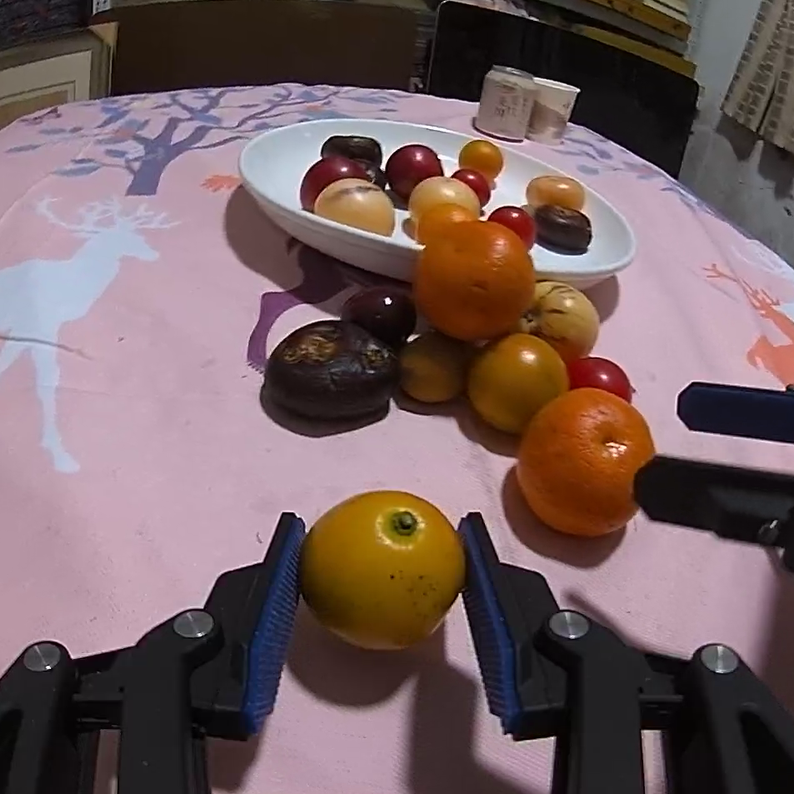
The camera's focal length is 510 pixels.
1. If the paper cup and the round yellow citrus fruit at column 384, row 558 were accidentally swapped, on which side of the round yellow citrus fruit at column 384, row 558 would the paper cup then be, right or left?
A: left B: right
A: left
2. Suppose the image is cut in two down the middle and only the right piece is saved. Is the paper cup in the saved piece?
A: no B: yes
B: yes
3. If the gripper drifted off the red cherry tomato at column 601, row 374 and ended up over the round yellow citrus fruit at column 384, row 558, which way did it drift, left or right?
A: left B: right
A: left
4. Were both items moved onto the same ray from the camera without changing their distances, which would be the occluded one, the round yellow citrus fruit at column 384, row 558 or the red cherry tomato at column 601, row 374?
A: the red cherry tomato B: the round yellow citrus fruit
A: the red cherry tomato
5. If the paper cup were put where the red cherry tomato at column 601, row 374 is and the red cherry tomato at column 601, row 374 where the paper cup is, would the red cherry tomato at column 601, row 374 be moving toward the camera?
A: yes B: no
B: no
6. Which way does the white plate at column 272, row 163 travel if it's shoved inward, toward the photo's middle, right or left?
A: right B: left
A: right
